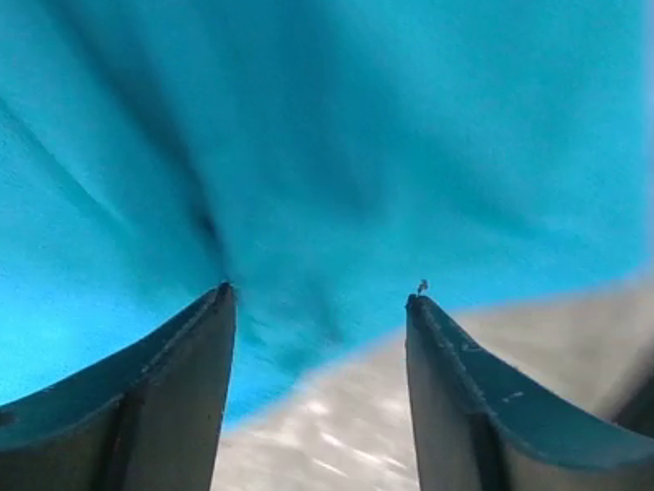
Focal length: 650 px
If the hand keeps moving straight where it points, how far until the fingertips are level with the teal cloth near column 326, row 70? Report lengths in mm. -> That'd be 37 millimetres.
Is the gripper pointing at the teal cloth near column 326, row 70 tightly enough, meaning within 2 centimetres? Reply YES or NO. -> NO
